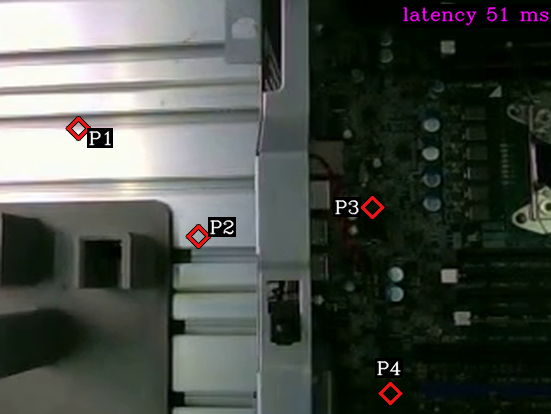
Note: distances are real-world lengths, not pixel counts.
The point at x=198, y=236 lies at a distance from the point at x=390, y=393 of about 13.4 cm.
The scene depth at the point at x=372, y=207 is 35.8 cm.
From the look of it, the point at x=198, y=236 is 38.7 cm from the camera.
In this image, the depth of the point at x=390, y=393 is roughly 34.9 cm.
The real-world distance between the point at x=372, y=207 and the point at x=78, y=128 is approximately 17.7 cm.
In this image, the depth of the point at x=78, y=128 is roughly 40.1 cm.
